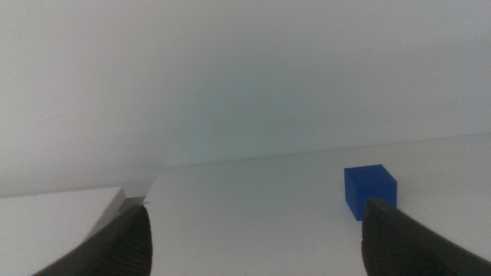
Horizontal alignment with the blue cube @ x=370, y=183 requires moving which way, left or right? Hmm, right.
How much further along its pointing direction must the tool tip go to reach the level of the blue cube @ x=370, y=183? About 11.0 in along the axis.
